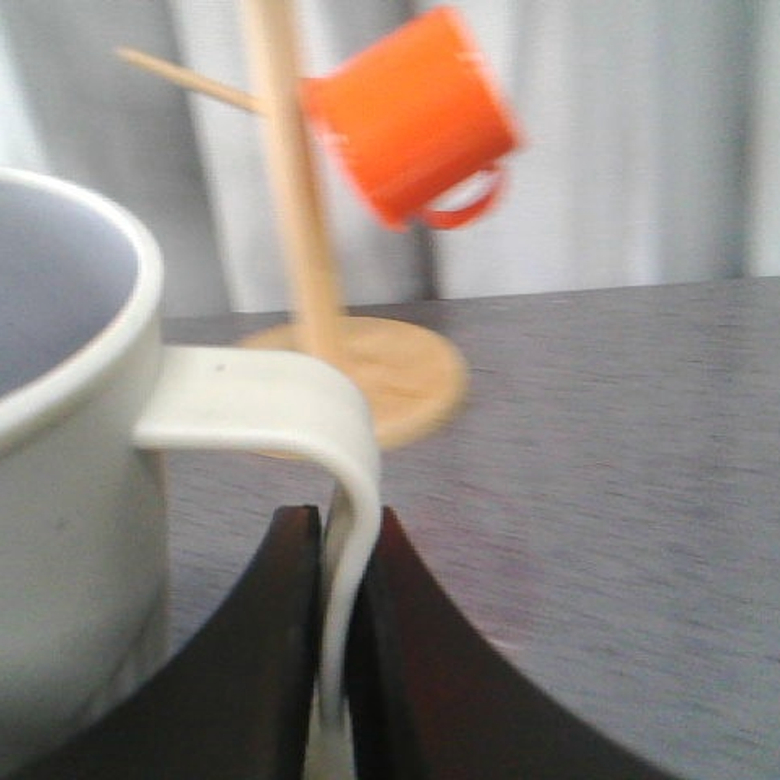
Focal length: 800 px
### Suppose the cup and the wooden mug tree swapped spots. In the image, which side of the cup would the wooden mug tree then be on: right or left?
Left

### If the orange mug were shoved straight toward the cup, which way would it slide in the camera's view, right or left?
Left

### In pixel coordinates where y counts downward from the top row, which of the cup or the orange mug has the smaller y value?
The orange mug

